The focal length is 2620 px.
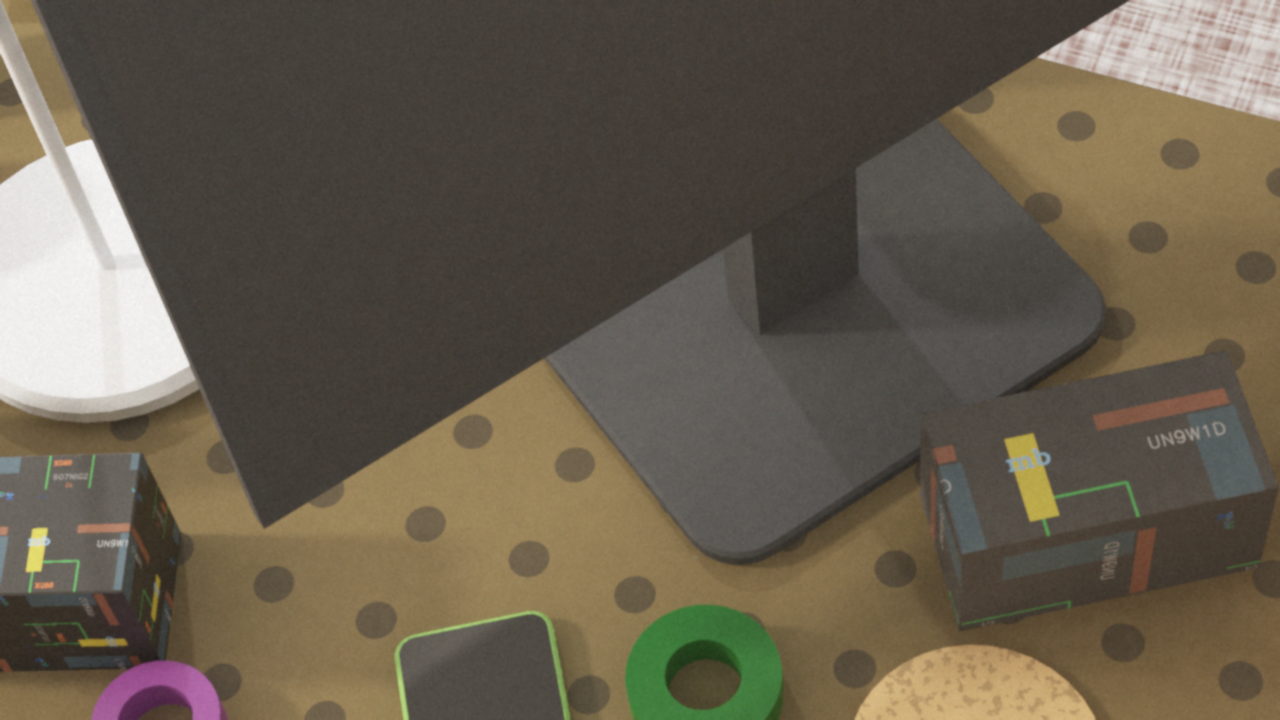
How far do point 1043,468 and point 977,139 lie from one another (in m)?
0.231

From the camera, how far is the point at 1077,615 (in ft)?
3.602

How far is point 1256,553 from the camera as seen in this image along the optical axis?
1090 millimetres

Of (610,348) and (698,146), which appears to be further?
(610,348)

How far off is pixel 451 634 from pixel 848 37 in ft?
0.995

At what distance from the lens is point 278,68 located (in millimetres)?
842

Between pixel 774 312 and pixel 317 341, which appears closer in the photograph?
pixel 317 341

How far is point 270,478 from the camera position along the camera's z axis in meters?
1.007

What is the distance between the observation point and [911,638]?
1099 millimetres

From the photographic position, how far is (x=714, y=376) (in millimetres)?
1165

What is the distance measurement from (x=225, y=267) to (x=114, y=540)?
0.712ft

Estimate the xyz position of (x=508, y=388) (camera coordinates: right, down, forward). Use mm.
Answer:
(-59, 13, 1182)

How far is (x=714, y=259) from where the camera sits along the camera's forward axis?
1.198 meters

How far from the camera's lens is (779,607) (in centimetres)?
111.2

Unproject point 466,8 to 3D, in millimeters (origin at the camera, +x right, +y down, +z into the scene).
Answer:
(-58, -118, 876)

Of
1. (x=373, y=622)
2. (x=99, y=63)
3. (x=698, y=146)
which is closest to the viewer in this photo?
(x=99, y=63)

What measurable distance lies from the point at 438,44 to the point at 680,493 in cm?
31.4

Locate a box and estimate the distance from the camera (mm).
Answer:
(1095, 489), 1049 mm
